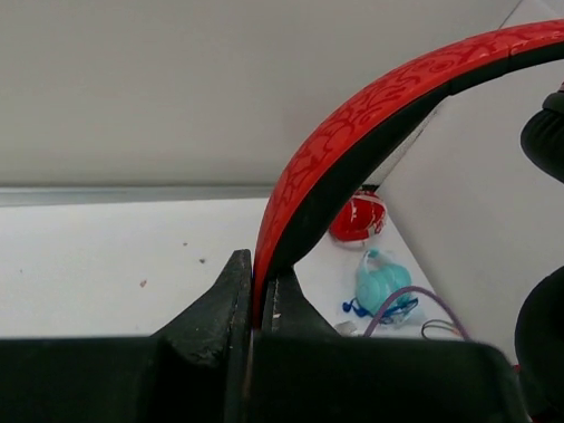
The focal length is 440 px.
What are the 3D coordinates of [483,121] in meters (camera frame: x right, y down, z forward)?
(0.416, -0.186, 0.902)

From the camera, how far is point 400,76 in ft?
0.379

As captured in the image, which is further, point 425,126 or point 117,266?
point 425,126

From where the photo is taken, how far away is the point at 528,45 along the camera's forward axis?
106mm

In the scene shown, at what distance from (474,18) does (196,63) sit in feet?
1.706

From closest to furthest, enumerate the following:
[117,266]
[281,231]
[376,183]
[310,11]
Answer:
1. [281,231]
2. [310,11]
3. [117,266]
4. [376,183]

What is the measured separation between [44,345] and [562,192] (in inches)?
35.58

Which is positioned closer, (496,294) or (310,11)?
(310,11)

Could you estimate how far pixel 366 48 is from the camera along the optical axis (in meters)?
0.779

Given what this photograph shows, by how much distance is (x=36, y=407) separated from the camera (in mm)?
30

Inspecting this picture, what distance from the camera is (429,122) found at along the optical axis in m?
1.026

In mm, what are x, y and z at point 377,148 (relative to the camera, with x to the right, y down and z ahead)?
(25, -16, 115)

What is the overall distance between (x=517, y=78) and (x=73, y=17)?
0.771m

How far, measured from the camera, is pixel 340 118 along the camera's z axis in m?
0.119

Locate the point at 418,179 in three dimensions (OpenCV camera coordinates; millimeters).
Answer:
(331, -78, 1062)

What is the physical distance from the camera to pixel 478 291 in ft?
3.053

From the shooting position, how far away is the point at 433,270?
103.7 cm

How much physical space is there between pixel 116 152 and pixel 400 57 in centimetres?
55.3

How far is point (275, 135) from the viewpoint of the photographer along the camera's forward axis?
2.917 ft

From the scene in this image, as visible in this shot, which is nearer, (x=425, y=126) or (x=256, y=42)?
(x=256, y=42)

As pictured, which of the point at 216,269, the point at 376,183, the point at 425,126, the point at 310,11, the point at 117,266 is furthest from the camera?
the point at 376,183

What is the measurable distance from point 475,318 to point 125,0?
0.886m

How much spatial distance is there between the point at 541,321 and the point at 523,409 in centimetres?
15.7
